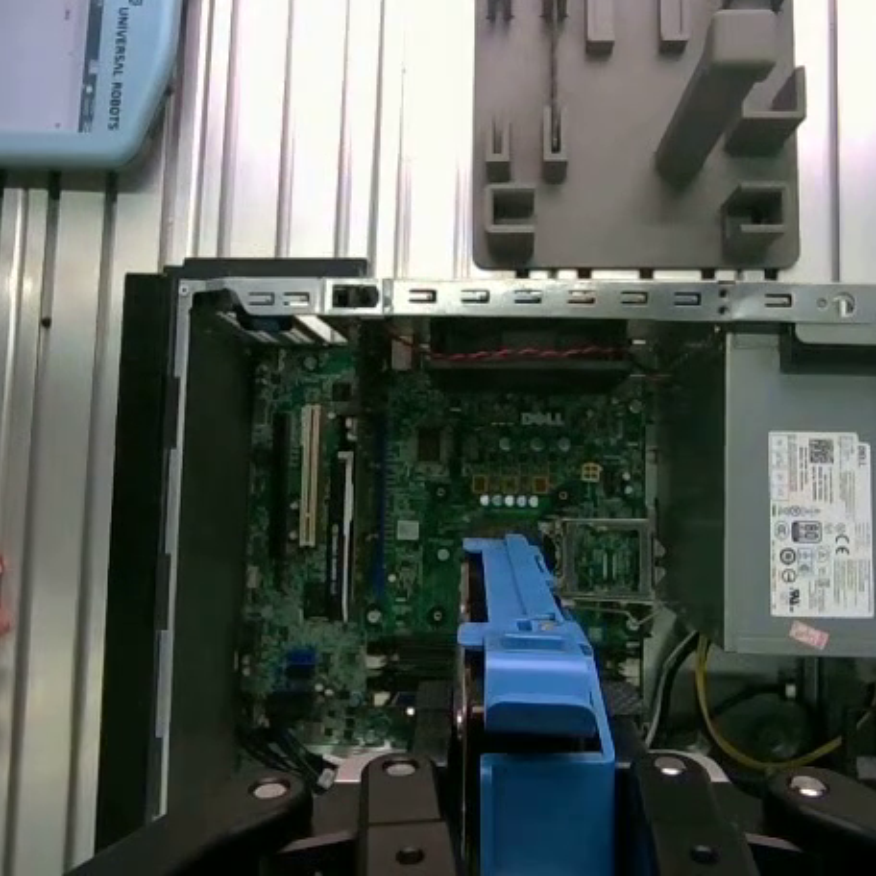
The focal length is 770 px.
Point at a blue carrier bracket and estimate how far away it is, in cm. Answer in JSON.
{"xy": [546, 794], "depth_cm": 12.0}
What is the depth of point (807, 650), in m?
0.32
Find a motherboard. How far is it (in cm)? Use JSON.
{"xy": [381, 467], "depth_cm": 46.2}
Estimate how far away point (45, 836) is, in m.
0.48
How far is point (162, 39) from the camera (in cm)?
47.8
